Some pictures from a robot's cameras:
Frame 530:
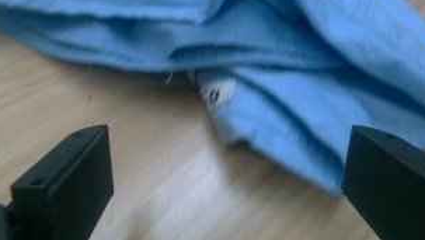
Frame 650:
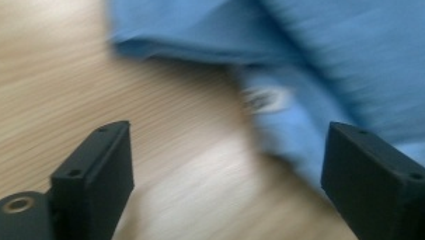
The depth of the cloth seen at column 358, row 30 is 15 cm.
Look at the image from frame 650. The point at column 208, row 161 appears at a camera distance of 13 cm.
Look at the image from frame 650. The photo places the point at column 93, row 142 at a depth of 8 cm.
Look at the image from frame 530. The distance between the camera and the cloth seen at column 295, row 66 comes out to 14 cm.
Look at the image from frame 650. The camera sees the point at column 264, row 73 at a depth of 15 cm.
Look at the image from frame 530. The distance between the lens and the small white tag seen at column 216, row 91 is 15 cm.
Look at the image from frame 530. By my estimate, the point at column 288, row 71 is 14 cm from the camera.
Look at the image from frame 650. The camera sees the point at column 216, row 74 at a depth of 16 cm.
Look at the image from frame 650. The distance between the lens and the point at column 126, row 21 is 17 cm.
